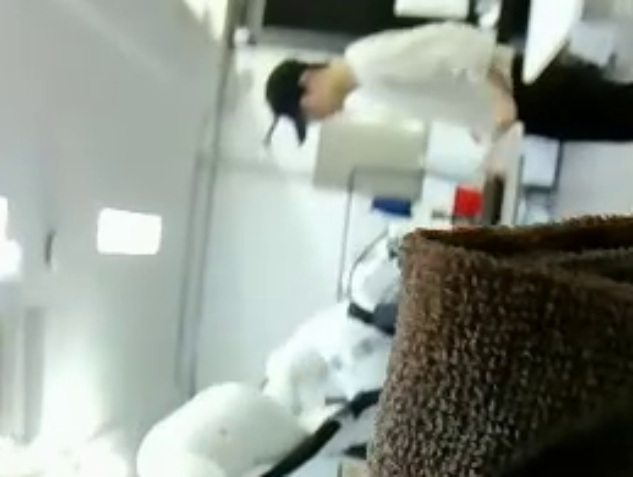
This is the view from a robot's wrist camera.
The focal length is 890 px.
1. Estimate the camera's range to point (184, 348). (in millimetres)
5468 millimetres
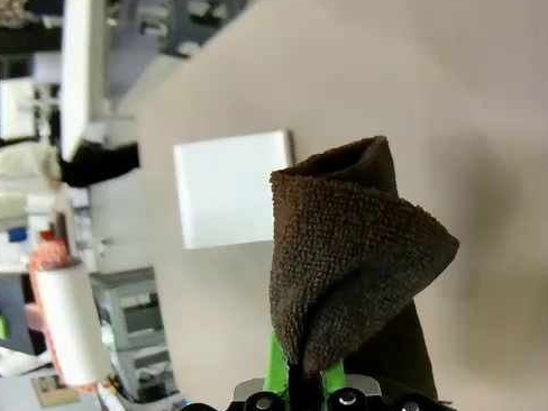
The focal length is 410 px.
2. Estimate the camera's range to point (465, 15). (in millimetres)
240 millimetres
